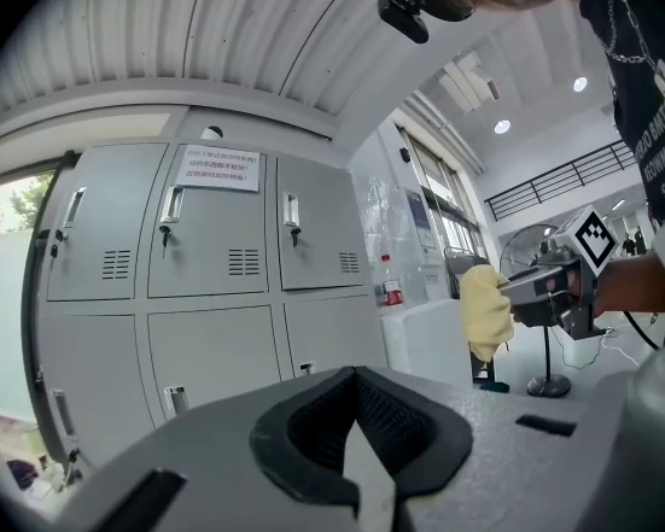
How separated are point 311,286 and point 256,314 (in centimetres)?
15.1

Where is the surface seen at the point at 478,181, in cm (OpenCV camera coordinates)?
(485.5, -298.1, 480.5)

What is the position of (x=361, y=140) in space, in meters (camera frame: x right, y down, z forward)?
(0.230, -1.093, 1.408)

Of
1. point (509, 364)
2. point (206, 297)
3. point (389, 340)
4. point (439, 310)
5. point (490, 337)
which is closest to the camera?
point (490, 337)

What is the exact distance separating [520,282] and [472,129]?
630.8 cm

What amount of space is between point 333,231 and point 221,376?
476 millimetres

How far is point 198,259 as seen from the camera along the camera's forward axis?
36.0 cm

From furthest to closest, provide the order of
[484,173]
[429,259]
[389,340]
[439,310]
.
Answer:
[484,173]
[429,259]
[439,310]
[389,340]

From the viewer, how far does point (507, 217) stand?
13.216 feet

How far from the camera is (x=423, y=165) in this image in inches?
123.13

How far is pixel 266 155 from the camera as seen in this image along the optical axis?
1.706 feet

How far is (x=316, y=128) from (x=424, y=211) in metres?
1.372

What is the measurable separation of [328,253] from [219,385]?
0.420 metres

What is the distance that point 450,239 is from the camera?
2750 millimetres

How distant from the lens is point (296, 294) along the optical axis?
1.471ft

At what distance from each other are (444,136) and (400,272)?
5.157m

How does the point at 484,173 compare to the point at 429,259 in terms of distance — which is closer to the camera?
the point at 429,259

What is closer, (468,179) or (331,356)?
(331,356)

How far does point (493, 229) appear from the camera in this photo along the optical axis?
4.200m

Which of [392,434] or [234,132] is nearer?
[392,434]

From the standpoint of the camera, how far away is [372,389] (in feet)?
0.267

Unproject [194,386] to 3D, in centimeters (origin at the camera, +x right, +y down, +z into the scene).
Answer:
(-28.2, 23.4, 27.8)

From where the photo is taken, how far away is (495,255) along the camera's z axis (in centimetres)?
374.9
